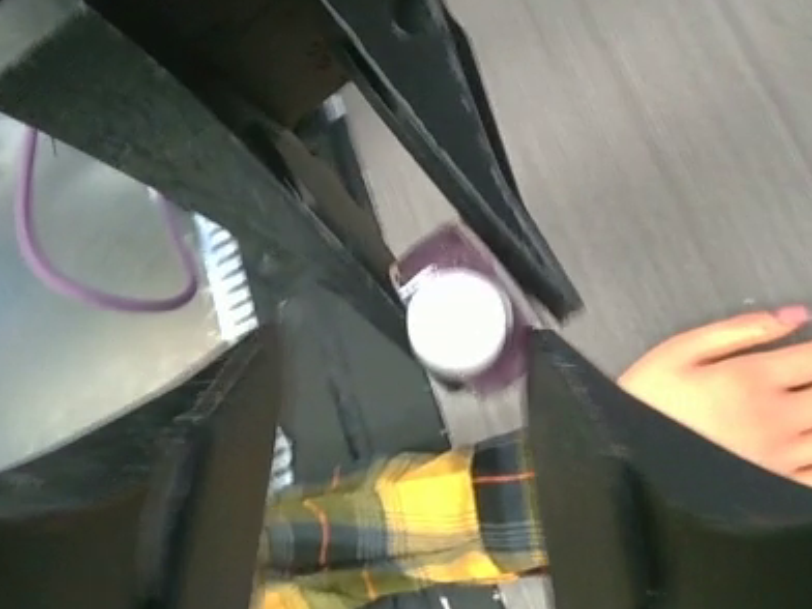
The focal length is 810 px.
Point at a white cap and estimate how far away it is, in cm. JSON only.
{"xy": [458, 315], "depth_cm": 12.8}
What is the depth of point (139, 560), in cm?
6.8
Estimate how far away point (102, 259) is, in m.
0.589
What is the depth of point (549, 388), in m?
0.112
